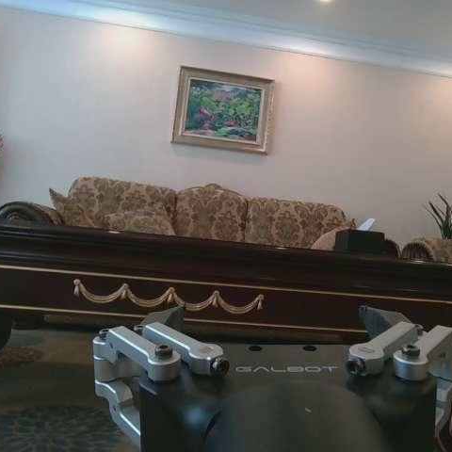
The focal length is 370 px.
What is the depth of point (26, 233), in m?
0.833
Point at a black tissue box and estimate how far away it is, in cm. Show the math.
Pixel: (369, 242)
Opposite edges: (335, 239), (384, 243)
Size in pixels = √((384 − 335)² + (243 − 239)²) = 49 px
True size ≈ 15.8 cm
Depth = focal length × true size ÷ size in pixels = 370 × 15.8 ÷ 49 = 119.3 cm
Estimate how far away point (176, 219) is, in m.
2.656
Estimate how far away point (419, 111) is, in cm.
328.7
